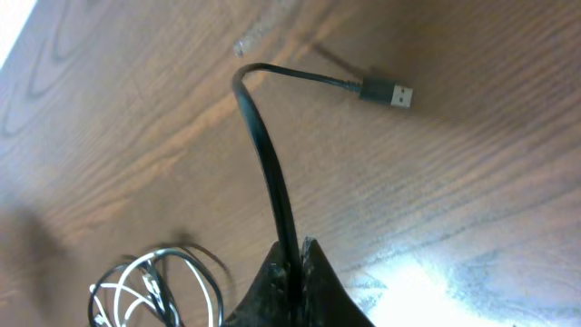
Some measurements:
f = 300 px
> If you measured from the camera, would pixel column 169, row 24 or pixel column 64, row 83 be closer?
pixel column 169, row 24
> Distance from pixel column 33, row 25 to pixel column 283, row 167 in millimeters?
around 466 mm
> Relative to the camera, is pixel column 44, row 231 nearer than pixel column 525, row 145?
no
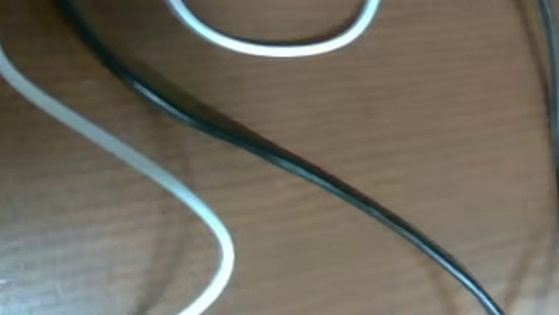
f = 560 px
> If you measured from the camera, would pixel column 165, row 176 or pixel column 332, row 88 be closer?
pixel column 165, row 176
> Distance from pixel column 165, row 176 to pixel column 265, row 217 in millimeters?
around 40 mm
> Relative to the camera, is pixel column 313, row 295 nearer than pixel column 16, row 105?
no
